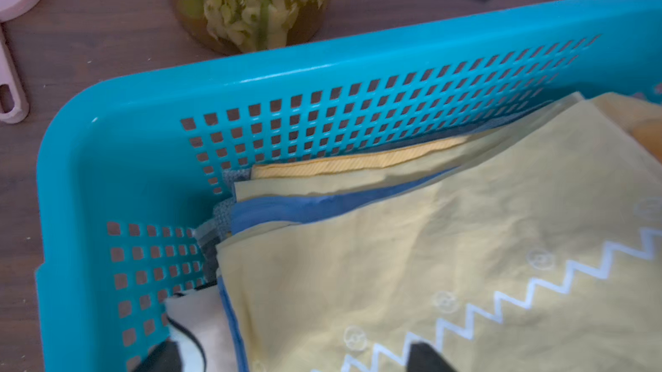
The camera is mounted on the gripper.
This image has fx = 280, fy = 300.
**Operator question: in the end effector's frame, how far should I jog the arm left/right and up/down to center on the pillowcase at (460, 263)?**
9.5 centimeters right; 2.8 centimeters down

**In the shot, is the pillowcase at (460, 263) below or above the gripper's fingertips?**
above

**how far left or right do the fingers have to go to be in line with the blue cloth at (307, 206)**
0.8 centimeters right

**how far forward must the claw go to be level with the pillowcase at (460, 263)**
6.2 centimeters

